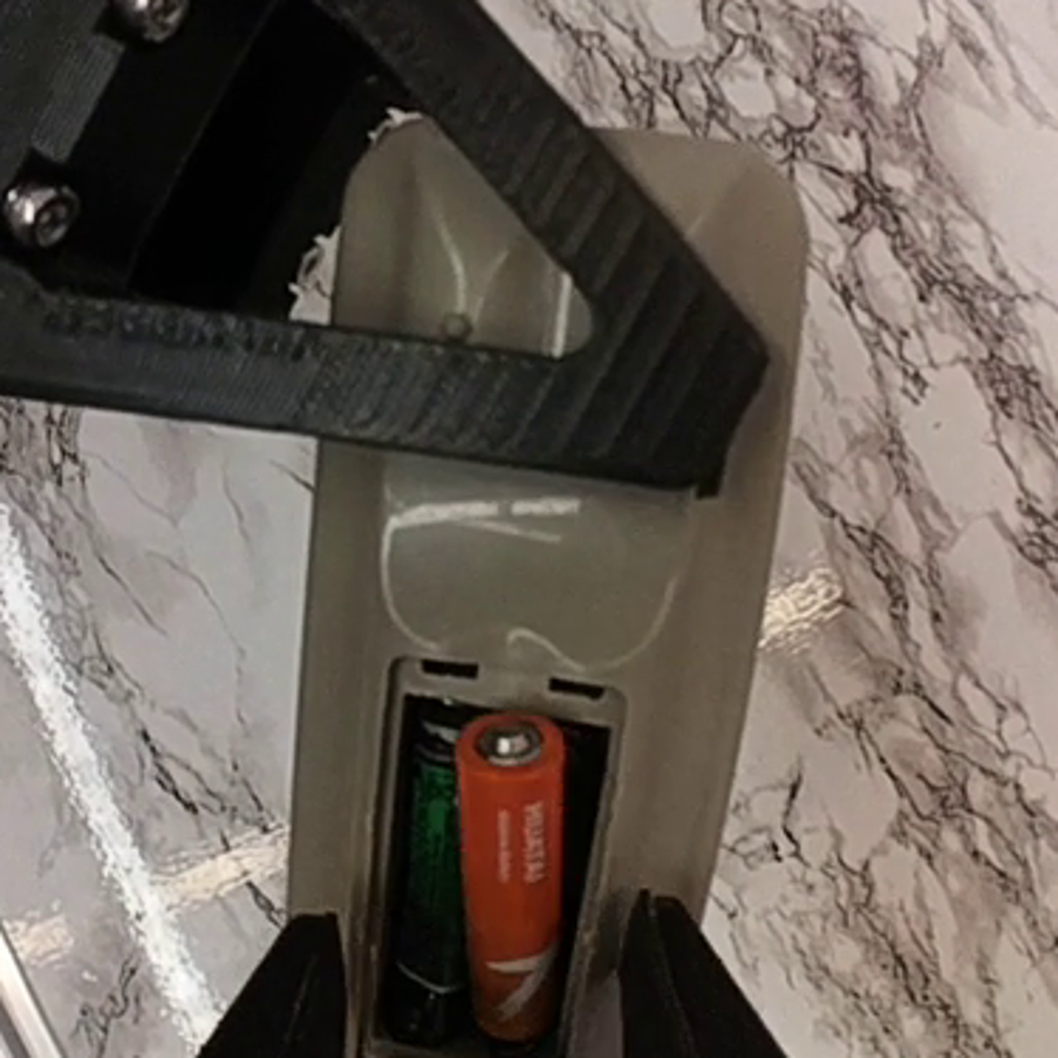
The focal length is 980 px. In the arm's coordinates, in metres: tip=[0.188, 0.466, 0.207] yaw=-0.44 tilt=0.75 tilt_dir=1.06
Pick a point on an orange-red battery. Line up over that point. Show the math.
Orange-red battery: pixel (513, 751)
Going straight down, the gripper lands at: (483, 947)
Offset right in the picture ≈ 0.002 m
Offset up in the picture ≈ 0.022 m
Picture right, in the arm's axes = (cos(yaw), sin(yaw)) = (cos(-0.44), sin(-0.44)) = (0.905, -0.426)
Picture up, in the arm's axes = (-sin(yaw), cos(yaw)) = (0.426, 0.905)
Move = offset right × picture right + offset up × picture up = 0.002 × (0.905, -0.426) + 0.022 × (0.426, 0.905) = (0.011, 0.019) m
Target = tip + move = (0.188, 0.466) + (0.011, 0.019) = (0.199, 0.485) m
Distance to move = √(0.011² + 0.019²) = 0.022 m
Lined up to begin with (within 0.02 m)? 0.022 ≥ 0.02, so no
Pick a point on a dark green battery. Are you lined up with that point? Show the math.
Dark green battery: pixel (422, 988)
Going straight down, the gripper lands at: (483, 947)
Offset right in the picture ≈ -0.006 m
Offset up in the picture ≈ -0.006 m
Picture right, in the arm's axes = (cos(yaw), sin(yaw)) = (cos(-0.44), sin(-0.44)) = (0.905, -0.426)
Picture up, in the arm's axes = (-sin(yaw), cos(yaw)) = (0.426, 0.905)
Move = offset right × picture right + offset up × picture up = -0.006 × (0.905, -0.426) + (-0.006) × (0.426, 0.905) = (-0.008, -0.003) m
Target = tip + move = (0.188, 0.466) + (-0.008, -0.003) = (0.180, 0.463) m
Distance to move = √((-0.008)² + (-0.003)²) = 0.009 m
Lined up (within 0.02 m)? 0.009 < 0.02, so yes
